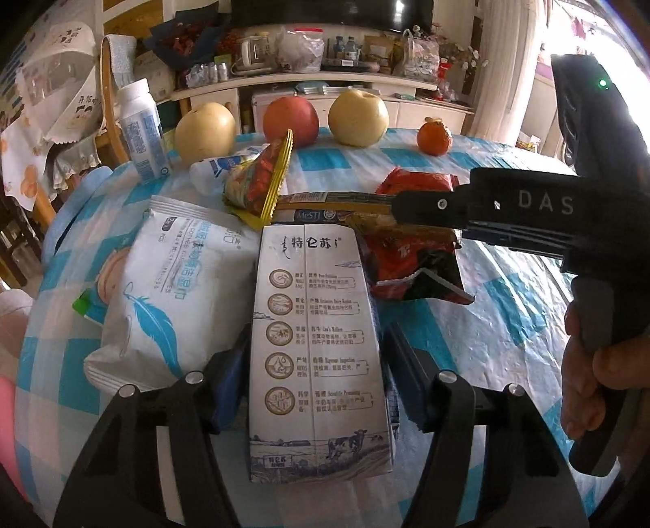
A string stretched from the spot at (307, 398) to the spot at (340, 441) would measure 21mm.
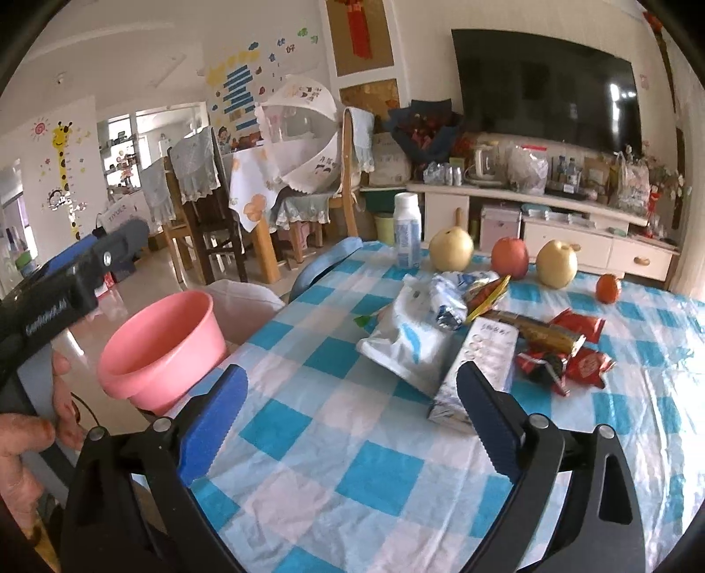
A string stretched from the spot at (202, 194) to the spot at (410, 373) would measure 1370mm.
